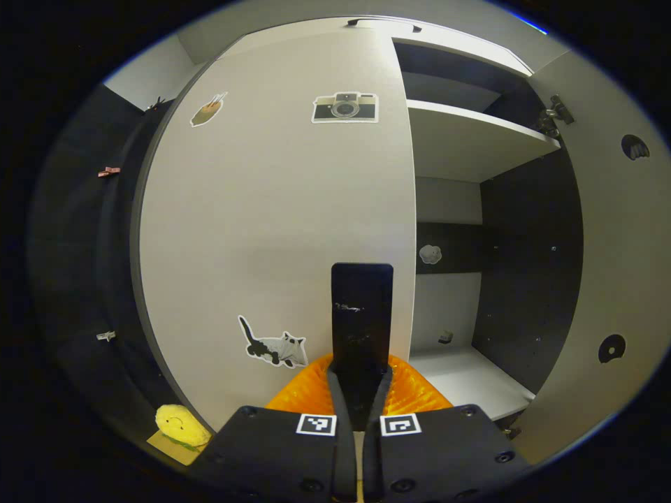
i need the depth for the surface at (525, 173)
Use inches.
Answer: Roughly 9.7 in from the viewpoint.
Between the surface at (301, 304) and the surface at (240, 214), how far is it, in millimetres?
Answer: roughly 84 mm
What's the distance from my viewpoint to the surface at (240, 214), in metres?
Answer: It's 0.149 m away.
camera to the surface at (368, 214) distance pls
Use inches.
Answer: I'd estimate 5.6 in.
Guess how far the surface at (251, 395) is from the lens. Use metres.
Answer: Around 0.156 m.
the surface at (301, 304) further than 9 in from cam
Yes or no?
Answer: No
